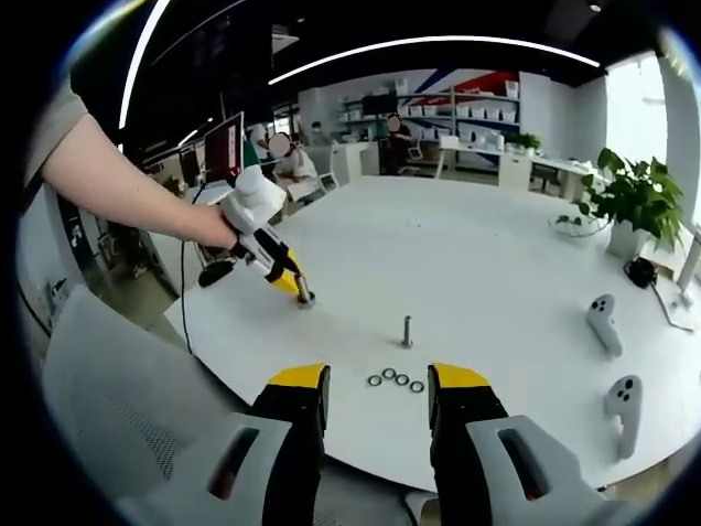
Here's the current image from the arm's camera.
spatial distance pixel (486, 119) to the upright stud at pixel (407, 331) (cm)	553.3
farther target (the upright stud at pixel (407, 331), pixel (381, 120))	pixel (381, 120)
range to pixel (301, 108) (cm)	542.3
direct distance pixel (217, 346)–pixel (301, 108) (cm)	686.0
